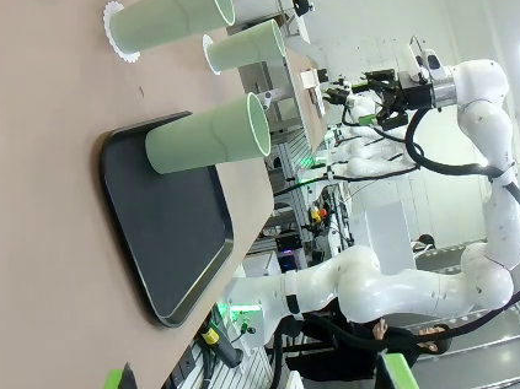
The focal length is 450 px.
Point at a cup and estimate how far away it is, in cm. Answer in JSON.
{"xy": [232, 131], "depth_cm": 54.9}
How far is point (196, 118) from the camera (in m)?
0.574
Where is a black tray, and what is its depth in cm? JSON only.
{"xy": [172, 221], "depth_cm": 63.3}
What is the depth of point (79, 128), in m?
0.466
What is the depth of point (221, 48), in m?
0.912
